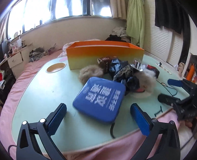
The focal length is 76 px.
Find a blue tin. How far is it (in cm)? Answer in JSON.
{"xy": [101, 98], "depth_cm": 10.0}
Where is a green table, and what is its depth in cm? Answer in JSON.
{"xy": [37, 93], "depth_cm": 13.9}
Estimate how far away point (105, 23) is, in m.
1.07
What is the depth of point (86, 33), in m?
1.11
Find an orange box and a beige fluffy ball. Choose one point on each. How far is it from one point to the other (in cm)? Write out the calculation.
Orange box: at (104, 54), depth ≈ 20.2 cm
Beige fluffy ball: at (90, 74), depth ≈ 14.7 cm
Offset in the image plane ≈ 7.1 cm
Depth offset = 20.2 − 14.7 = 5.5 cm
Distance = √(offset in the image plane² + depth offset²) = √(7.1² + 5.5²) = 9.0 cm
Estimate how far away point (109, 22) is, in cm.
106.8
